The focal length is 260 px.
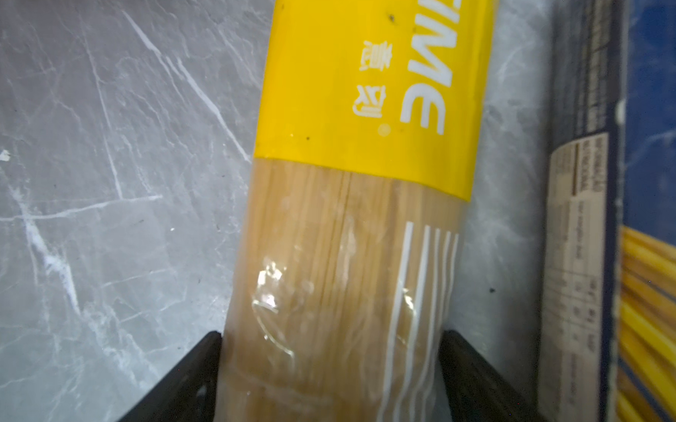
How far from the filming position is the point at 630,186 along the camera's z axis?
6.5cm

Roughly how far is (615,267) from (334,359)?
7.6 cm

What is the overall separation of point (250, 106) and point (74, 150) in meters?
0.091

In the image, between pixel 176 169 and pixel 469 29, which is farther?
pixel 176 169

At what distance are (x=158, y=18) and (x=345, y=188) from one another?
13.0 centimetres

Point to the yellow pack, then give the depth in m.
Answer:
(375, 76), 0.076 m

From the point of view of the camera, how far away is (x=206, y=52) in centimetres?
11.7

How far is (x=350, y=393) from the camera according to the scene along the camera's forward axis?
0.238 feet

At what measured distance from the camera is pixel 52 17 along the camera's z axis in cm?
12.8

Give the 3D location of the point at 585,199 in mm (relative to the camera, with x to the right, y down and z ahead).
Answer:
(71, -3, 74)

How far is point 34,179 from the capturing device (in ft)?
0.410

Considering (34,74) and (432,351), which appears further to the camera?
(34,74)

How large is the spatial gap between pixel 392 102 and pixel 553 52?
7.7 cm

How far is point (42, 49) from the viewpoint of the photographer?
12.7 centimetres

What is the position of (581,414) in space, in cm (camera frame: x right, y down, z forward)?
(6.5, 5.1, 7.2)

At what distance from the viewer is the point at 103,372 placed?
0.384 feet

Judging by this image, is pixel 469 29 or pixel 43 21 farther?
pixel 43 21

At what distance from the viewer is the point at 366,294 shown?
7.3cm
